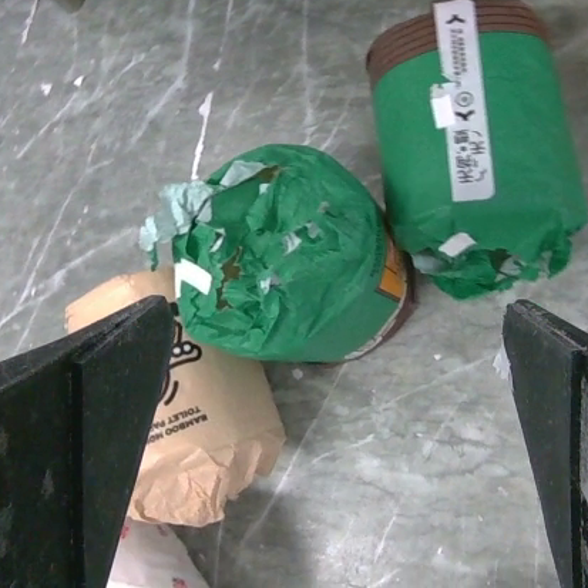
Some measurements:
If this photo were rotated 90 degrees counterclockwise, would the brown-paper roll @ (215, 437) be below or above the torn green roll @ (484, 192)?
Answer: below
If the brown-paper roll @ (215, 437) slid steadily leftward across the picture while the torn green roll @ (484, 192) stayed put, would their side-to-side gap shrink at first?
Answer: no
